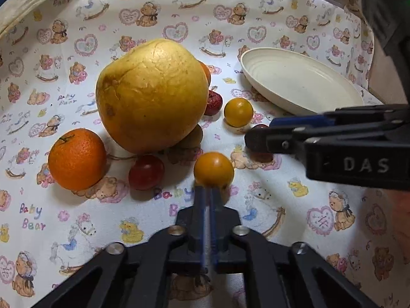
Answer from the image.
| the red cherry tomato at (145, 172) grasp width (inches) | 1.0 |
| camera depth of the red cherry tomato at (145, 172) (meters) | 0.129 |
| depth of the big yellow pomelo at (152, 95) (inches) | 4.2 |
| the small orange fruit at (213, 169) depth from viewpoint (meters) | 0.125 |
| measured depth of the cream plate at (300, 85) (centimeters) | 25.3 |
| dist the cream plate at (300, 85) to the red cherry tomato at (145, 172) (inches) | 9.6 |
